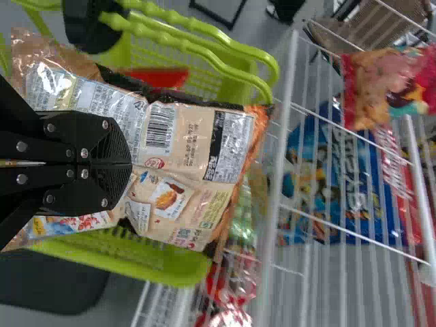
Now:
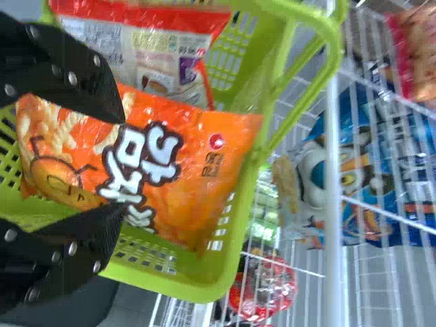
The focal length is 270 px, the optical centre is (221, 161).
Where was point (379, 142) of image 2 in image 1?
[332, 159]
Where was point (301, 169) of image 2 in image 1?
[271, 177]
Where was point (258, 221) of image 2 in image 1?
[237, 221]
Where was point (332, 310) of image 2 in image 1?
[263, 283]
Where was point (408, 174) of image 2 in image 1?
[351, 187]
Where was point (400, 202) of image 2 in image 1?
[343, 209]
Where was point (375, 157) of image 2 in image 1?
[328, 171]
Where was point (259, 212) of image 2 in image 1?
[239, 213]
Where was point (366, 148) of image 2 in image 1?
[322, 164]
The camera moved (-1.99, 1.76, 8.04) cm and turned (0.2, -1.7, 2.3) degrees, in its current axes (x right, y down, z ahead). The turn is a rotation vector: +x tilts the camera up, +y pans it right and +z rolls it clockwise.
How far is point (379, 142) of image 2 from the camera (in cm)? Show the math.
In image 1: (332, 159)
Lens distortion: small
With the camera's turn undone = (332, 159) rotated by (-0.2, 1.7, -2.3) degrees = (341, 155)
Disparity in x = 341 - 379 = -38 px
Pixels from centre = 341 - 221 = 120 px
Depth = (focal length × move right - pixels from centre × move ahead) / disparity = (270 × (-1.99) - 120 × 8.04) / (-38) = (-537.3 - 964.8) / (-38) = -1502.1 / (-38) = 39.5 cm
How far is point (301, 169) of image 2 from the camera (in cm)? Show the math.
In image 1: (271, 177)
Lens distortion: small
With the camera's turn undone = (271, 177) rotated by (-0.2, 1.7, -2.3) degrees = (280, 176)
Disparity in x = 280 - 301 = -21 px
Pixels from centre = 280 - 221 = 59 px
Depth = (focal length × move right - pixels from centre × move ahead) / disparity = (270 × (-1.99) - 59 × 8.04) / (-21) = (-537.3 - 474.36) / (-21) = -1011.66 / (-21) = 48.2 cm
